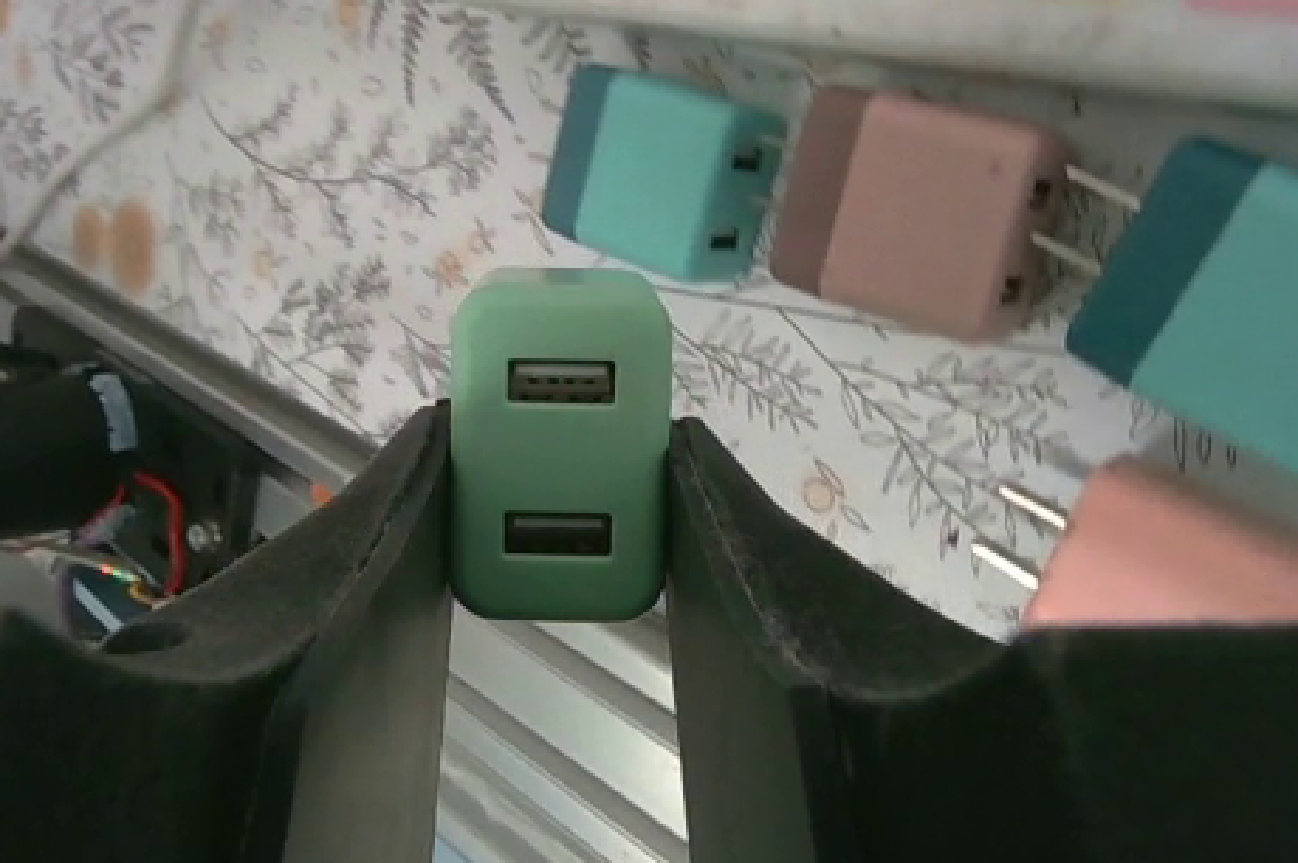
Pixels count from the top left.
<question>Suppose the green plug located at x=560, y=447 and the brown plug located at x=924, y=207 were shifted, keeping their distances from the camera, so it looked straight through both. Which would be in front, the brown plug located at x=924, y=207 or the green plug located at x=560, y=447?</question>
<answer>the green plug</answer>
<question>To check whether a tray fits between them, you run a ruler from the salmon plug located at x=1195, y=545 toward the green plug located at x=560, y=447. Which way in the picture does it point, left or right?</question>
<answer>left</answer>
<question>To separate the salmon plug located at x=1195, y=545 from the green plug located at x=560, y=447 by inserting the gripper between them, on which side of the green plug located at x=560, y=447 does it enter in the image, right or left?</question>
<answer>right</answer>
